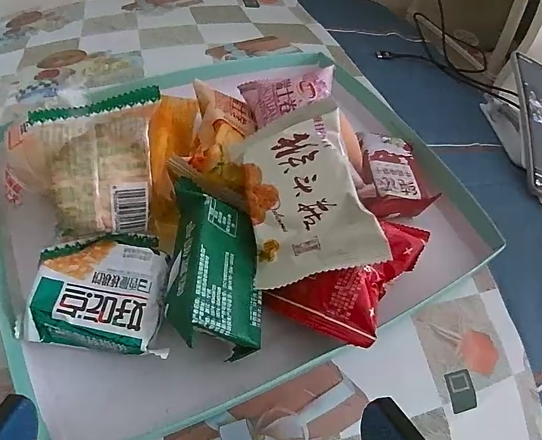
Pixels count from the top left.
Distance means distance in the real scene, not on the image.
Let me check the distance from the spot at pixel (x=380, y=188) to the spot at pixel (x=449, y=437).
0.152 m
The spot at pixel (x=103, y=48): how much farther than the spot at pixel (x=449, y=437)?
0.181 m
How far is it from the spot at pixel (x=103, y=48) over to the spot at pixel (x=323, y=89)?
0.260 m
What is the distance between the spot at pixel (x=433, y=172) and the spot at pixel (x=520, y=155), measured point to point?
0.171 m
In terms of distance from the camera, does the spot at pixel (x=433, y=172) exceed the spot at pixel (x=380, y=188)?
Yes
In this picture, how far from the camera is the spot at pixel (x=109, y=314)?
0.158 m
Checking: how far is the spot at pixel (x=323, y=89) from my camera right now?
0.228 m
